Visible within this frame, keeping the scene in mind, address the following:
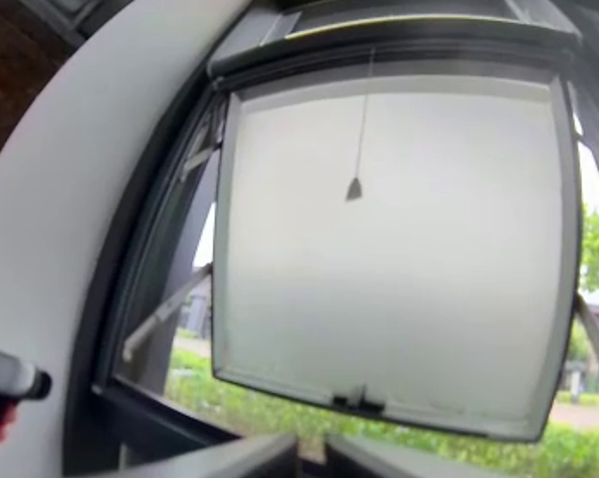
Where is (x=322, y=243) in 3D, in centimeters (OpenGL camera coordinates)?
(5.3, -0.9, -59.4)

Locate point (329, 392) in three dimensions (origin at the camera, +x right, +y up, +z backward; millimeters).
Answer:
(69, -345, -519)

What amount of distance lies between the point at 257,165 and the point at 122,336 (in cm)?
51.2

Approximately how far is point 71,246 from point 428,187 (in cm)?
70.3

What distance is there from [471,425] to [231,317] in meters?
0.634

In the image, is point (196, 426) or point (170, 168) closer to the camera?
point (196, 426)

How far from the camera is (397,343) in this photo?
19.40 inches

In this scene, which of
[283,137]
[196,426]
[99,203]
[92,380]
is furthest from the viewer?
[283,137]

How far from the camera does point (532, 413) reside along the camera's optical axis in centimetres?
33.6

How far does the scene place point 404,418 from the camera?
41.8cm

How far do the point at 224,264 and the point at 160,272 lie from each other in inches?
6.86

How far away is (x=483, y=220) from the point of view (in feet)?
1.532

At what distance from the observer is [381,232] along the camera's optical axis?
54.5 centimetres

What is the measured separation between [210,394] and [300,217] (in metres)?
1.741

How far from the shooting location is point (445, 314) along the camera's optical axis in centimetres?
46.6

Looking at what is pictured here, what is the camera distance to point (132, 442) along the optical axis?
0.296 m

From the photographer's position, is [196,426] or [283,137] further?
[283,137]

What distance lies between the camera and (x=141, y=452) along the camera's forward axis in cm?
28.3

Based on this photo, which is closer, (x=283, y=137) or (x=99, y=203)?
(x=99, y=203)

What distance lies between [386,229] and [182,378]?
2.115 meters

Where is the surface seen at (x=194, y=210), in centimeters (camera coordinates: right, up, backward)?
(-27.1, 8.1, -67.0)

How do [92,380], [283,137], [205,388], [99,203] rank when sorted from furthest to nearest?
[205,388] → [283,137] → [99,203] → [92,380]

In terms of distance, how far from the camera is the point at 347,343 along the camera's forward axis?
53.4 centimetres
